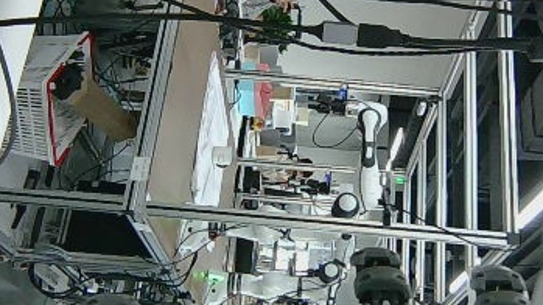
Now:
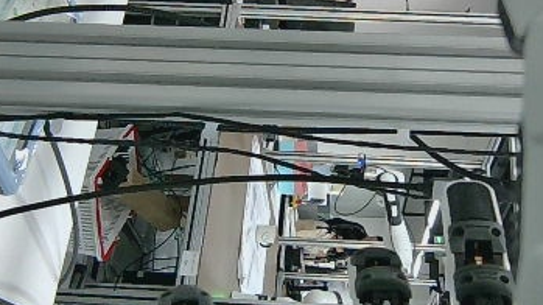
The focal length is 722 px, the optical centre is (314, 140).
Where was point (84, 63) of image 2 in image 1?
out of view
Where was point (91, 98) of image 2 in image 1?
out of view
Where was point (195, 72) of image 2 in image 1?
out of view
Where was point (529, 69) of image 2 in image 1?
moved
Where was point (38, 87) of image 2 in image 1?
out of view
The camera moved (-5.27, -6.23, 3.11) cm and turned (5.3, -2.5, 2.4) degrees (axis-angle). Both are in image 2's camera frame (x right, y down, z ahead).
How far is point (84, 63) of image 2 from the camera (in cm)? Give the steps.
Match in image 1: out of view, so can't triangulate
Depth ~ 48.3 cm
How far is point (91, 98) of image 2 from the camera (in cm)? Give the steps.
Match in image 1: out of view, so can't triangulate
Depth ~ 47.8 cm
